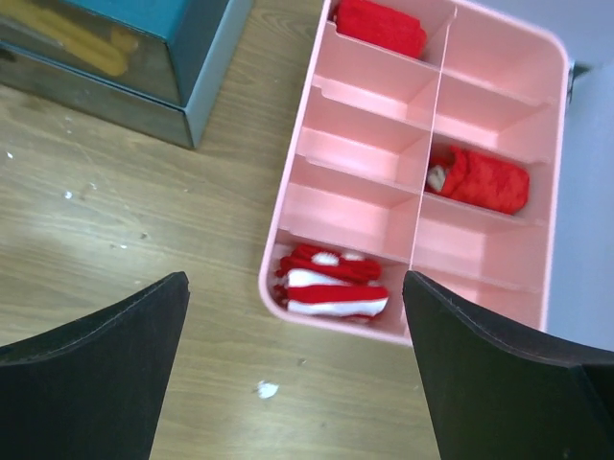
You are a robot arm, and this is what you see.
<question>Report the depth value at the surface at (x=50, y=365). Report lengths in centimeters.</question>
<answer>The camera is 7.1 cm from the surface at (x=50, y=365).</answer>
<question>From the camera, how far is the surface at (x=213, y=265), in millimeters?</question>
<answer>Roughly 338 mm.</answer>
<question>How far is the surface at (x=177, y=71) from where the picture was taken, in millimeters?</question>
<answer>About 223 mm from the camera.</answer>
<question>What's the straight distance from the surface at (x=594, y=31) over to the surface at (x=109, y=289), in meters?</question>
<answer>Just about 0.574 m.</answer>
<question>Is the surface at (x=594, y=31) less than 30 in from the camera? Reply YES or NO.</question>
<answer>YES</answer>
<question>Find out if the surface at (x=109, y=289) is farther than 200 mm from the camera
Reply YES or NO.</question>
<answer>YES</answer>
